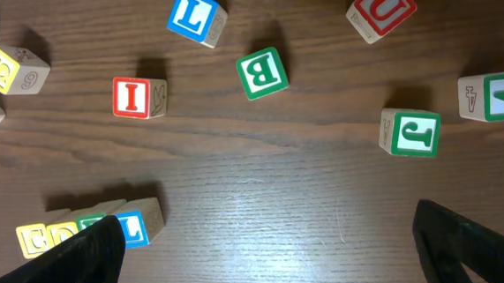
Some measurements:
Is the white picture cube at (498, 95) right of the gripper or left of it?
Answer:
Right
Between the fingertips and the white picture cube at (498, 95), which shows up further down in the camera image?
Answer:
The fingertips
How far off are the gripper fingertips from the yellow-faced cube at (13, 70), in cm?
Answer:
24.8 centimeters
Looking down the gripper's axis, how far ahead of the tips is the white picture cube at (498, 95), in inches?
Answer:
4.2 inches
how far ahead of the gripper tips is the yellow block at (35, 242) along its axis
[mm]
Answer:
110 millimeters
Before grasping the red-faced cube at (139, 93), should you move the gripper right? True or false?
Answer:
False
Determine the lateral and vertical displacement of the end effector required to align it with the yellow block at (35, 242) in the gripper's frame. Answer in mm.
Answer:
Left by 195 millimeters, then down by 121 millimeters
